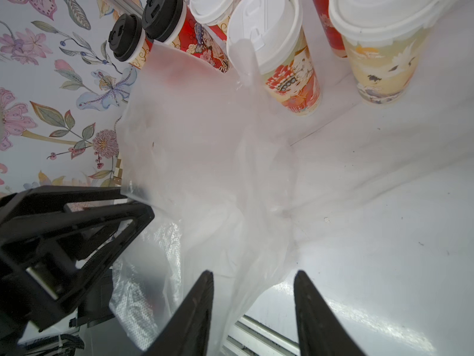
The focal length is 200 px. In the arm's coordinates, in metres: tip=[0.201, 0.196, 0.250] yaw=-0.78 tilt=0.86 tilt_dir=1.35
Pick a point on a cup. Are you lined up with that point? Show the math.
Cup: at (265, 21)
Going straight down, the gripper lands at: (336, 243)
Error right in the picture: about -0.019 m
Error up in the picture: about 0.206 m
Picture right, in the arm's axes = (cos(yaw), sin(yaw)) = (cos(-0.78), sin(-0.78)) = (0.711, -0.703)
Picture up, in the arm's axes = (-sin(yaw), cos(yaw)) = (0.703, 0.711)
Move = error right * picture right + error up * picture up = -0.019 * (0.711, -0.703) + 0.206 * (0.703, 0.711) = (0.131, 0.160) m
Goal = tip + move = (0.201, 0.196) + (0.131, 0.160) = (0.332, 0.356) m
Length of the move = sqrt(0.131^2 + 0.160^2) = 0.207 m
Lined up (within 0.02 m)? 0.207 >= 0.02, so no
